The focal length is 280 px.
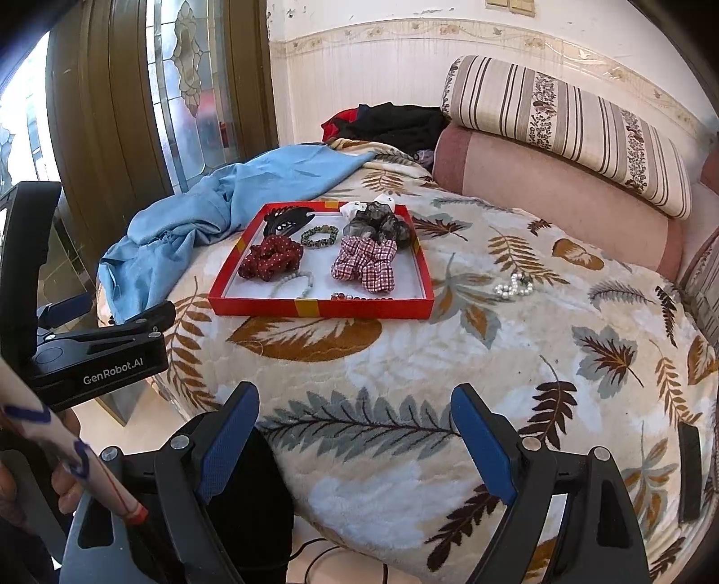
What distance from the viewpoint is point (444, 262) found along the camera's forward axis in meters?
0.386

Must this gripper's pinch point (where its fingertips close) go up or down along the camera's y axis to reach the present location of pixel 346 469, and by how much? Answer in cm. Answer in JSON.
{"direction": "down", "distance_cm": 9.6}

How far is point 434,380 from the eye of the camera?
0.252m

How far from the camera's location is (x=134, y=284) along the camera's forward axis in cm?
33.6

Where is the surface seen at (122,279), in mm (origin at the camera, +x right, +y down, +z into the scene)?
(-431, -58, 375)

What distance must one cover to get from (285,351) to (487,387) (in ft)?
0.686

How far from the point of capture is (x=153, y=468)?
5.7 centimetres

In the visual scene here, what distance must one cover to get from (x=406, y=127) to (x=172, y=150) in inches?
34.40

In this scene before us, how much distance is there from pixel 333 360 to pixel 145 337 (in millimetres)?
182

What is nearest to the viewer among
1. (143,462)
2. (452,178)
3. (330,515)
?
(143,462)

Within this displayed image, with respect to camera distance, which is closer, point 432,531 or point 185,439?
point 185,439

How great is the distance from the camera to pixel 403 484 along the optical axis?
18.8 cm

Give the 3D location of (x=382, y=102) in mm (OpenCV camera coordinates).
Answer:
(106, -809, 847)

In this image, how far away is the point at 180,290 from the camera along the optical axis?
349 mm

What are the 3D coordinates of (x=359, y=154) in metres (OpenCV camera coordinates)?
(0.013, -0.455, 0.718)

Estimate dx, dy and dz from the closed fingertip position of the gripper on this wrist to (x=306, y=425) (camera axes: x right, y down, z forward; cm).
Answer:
(-4.4, 6.7, 10.2)

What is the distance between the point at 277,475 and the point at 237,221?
423 millimetres

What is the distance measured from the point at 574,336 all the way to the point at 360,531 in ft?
1.129

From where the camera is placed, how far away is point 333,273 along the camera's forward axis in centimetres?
33.5

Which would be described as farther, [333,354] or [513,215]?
[513,215]

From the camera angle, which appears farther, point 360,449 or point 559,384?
point 559,384

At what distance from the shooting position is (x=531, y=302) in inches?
13.14

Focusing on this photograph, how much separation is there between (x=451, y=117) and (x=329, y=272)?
561 mm

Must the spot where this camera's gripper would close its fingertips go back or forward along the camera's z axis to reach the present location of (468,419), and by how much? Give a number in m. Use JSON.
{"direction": "back", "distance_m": 0.031}

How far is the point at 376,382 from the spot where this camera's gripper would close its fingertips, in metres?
0.127

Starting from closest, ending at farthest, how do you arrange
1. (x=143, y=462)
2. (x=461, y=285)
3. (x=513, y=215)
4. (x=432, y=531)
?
(x=143, y=462)
(x=432, y=531)
(x=461, y=285)
(x=513, y=215)

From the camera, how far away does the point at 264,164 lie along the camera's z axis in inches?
28.42
